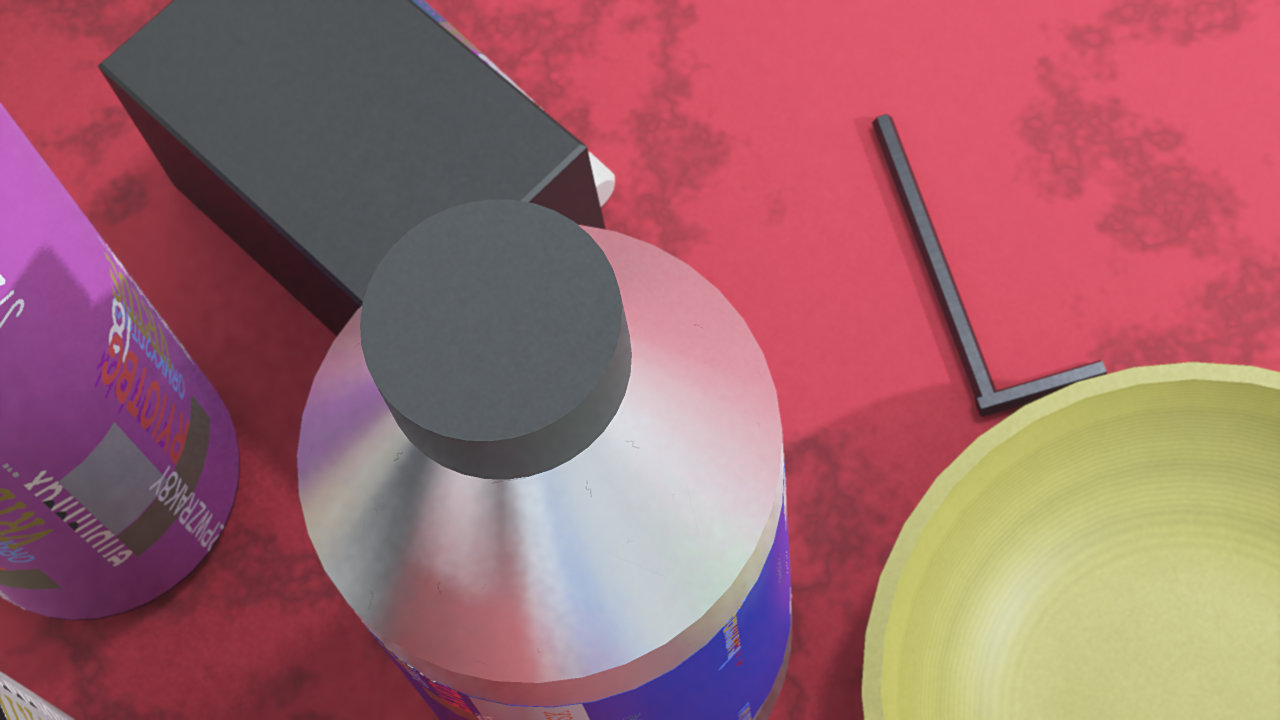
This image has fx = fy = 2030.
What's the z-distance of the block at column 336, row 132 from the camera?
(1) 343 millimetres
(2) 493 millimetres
(1) 343 millimetres
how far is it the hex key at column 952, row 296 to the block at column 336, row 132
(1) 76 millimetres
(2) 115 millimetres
(2) 115 millimetres
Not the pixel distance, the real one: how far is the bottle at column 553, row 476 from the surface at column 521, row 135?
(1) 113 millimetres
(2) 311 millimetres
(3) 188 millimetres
(1) 113 millimetres
